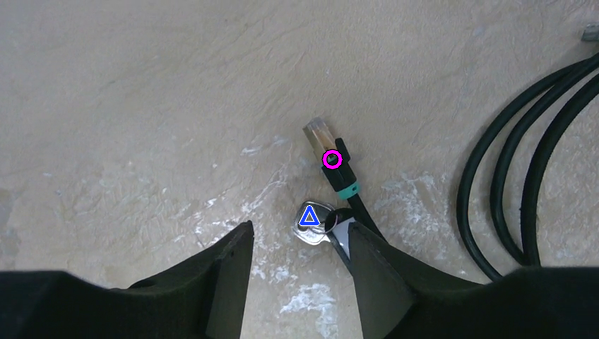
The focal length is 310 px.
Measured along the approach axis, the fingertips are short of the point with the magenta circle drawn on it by 0.033 m.
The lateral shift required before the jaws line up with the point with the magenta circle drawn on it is 0.016 m to the right.
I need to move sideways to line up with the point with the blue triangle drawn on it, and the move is 0.004 m to the right.
